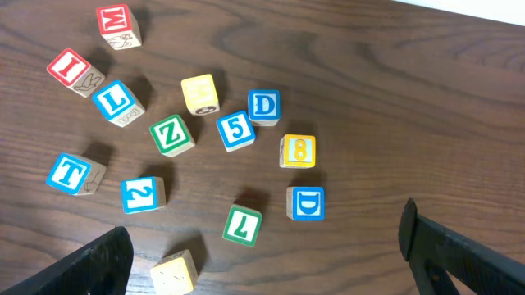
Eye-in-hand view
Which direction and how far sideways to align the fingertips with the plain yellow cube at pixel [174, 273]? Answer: The lateral move that lines the hand up with the plain yellow cube at pixel [174, 273] is 76 mm left.
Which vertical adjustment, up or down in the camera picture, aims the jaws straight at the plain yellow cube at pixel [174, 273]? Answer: For the fingers to point right at the plain yellow cube at pixel [174, 273], the wrist-cam view says move down.
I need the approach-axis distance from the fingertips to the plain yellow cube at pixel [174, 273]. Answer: Depth-wise, along the approach, the plain yellow cube at pixel [174, 273] lies in front of the fingers by 93 mm.
